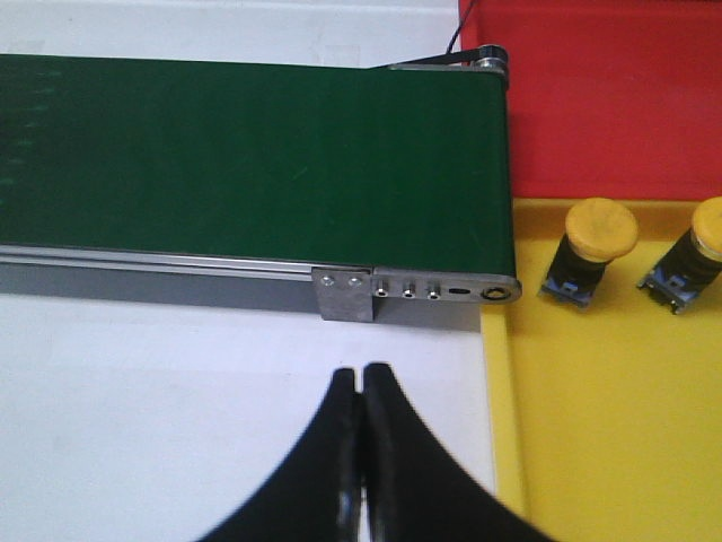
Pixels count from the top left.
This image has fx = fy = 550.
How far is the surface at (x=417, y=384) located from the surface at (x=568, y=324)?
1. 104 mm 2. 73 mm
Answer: 1. 104 mm
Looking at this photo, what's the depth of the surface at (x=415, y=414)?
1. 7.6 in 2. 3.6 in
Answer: 2. 3.6 in
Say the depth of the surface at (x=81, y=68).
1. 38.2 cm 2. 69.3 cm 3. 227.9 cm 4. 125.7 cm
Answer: 1. 38.2 cm
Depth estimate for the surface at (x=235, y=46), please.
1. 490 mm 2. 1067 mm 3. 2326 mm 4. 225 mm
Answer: 1. 490 mm
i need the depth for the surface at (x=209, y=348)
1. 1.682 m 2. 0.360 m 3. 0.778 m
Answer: 2. 0.360 m
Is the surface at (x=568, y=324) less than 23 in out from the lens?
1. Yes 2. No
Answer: 1. Yes
